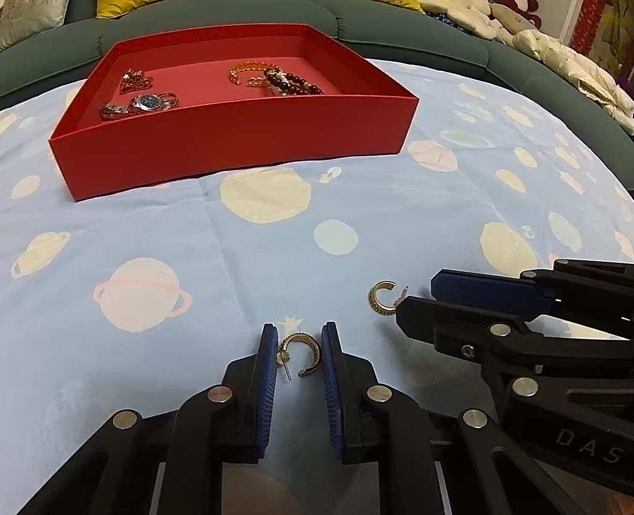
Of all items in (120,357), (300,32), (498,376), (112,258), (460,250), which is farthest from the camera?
(300,32)

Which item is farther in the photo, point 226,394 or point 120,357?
point 120,357

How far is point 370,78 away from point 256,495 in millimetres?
289

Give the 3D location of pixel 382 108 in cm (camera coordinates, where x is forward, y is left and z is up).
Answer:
(19.0, -4.5, 9.9)

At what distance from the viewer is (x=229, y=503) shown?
0.277 feet

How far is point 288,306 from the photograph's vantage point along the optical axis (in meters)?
0.14

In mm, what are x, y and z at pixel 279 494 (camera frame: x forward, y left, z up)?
(90, 13, -87)

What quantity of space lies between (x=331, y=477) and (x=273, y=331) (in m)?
0.06

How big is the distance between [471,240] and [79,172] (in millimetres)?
248

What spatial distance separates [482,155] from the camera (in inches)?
10.40

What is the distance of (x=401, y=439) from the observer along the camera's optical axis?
0.202 feet

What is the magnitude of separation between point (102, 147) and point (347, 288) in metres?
0.15

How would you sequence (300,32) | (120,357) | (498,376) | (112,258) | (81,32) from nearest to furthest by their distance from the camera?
(498,376), (120,357), (112,258), (300,32), (81,32)

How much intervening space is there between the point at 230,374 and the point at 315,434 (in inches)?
1.73

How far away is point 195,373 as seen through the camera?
4.49 inches

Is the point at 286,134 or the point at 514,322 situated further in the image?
the point at 286,134

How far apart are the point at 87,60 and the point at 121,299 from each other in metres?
0.89

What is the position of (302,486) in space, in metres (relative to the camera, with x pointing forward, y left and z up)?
(0.093, 0.004, -0.085)

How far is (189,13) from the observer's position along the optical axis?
631 millimetres

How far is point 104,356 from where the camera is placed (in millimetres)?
109

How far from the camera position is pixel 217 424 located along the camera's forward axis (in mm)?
69

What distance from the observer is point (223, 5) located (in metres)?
0.68

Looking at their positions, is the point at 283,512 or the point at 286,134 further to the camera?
the point at 286,134
